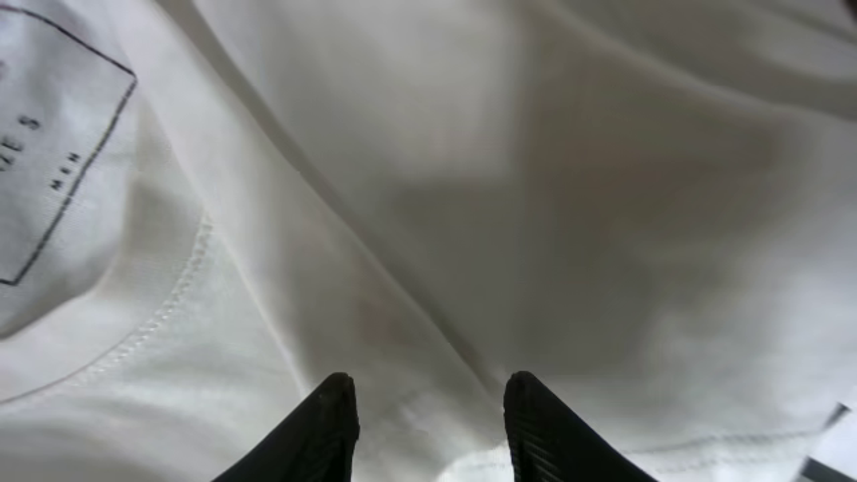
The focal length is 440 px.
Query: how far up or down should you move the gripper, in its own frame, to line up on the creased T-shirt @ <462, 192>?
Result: 37 millimeters up
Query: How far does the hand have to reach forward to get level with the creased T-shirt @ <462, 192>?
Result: ~26 millimeters
